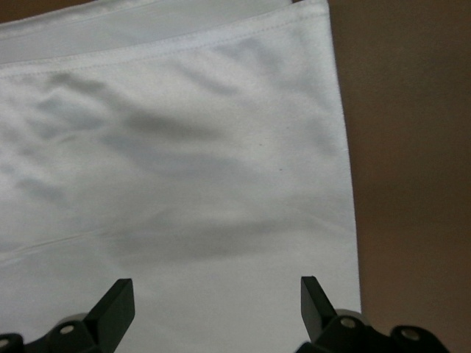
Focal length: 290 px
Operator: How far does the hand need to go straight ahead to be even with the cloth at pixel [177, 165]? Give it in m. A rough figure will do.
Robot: 0.07 m from the fingertips.
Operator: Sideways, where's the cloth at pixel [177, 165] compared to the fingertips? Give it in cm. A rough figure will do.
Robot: That's 3 cm to the left.
